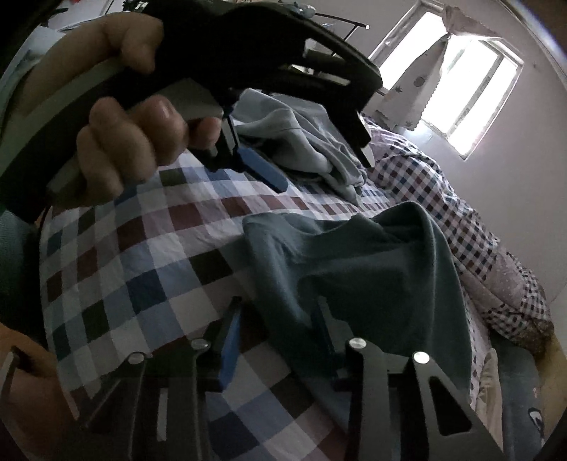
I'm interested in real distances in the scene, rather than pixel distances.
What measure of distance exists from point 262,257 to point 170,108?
10.1 centimetres

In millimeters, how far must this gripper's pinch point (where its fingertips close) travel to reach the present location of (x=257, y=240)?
46

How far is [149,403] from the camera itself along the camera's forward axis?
50 mm

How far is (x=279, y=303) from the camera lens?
12.5cm

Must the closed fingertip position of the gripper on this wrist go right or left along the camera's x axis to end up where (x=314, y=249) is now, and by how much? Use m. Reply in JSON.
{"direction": "right", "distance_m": 0.026}

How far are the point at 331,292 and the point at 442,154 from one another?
136.6 cm

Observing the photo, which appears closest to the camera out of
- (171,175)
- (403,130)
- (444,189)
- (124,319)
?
(124,319)

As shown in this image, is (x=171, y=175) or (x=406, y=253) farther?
(x=171, y=175)

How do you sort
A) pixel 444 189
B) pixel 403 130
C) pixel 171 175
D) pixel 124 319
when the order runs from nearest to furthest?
pixel 124 319, pixel 171 175, pixel 444 189, pixel 403 130

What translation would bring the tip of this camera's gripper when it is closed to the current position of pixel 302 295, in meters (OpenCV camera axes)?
(0.014, -0.004, 0.015)

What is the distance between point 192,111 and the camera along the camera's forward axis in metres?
0.08

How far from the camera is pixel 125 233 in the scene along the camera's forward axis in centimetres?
13.4

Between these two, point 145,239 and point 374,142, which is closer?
point 145,239

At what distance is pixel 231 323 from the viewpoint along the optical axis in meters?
0.09

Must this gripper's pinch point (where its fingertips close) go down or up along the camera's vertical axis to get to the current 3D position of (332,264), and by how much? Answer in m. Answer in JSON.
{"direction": "up", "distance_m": 0.024}

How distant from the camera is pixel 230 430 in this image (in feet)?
0.26

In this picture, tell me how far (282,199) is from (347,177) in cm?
18.9

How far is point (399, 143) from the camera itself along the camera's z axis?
725 mm

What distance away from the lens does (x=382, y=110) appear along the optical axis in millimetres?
1025

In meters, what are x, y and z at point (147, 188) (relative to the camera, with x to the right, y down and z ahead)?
(-0.115, -0.050, 0.160)

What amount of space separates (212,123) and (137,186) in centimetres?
11.3

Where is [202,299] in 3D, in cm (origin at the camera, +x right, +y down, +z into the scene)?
(-4.8, 3.3, 12.8)

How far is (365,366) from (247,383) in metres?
0.07

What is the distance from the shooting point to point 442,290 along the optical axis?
0.453 feet

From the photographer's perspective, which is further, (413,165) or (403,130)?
(403,130)

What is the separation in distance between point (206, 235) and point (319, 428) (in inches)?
6.19

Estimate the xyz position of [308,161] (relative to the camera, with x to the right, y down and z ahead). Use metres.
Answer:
(0.044, -0.130, 0.315)
